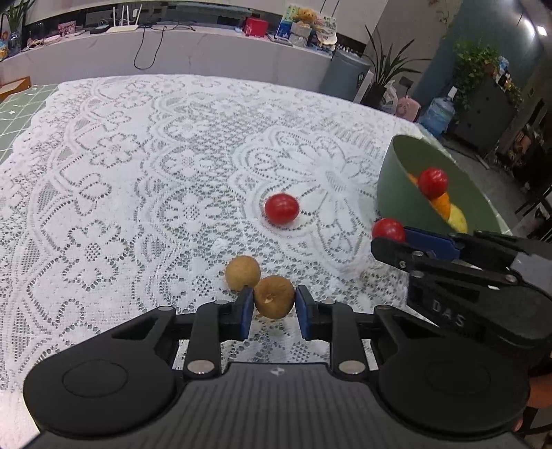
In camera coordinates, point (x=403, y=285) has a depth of 24.8 cm.
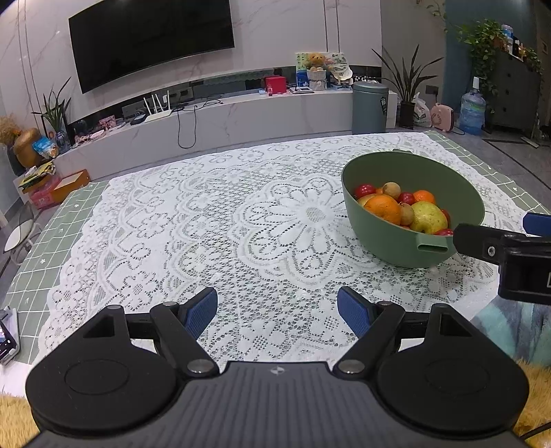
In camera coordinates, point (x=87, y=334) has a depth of 6.7 cm.
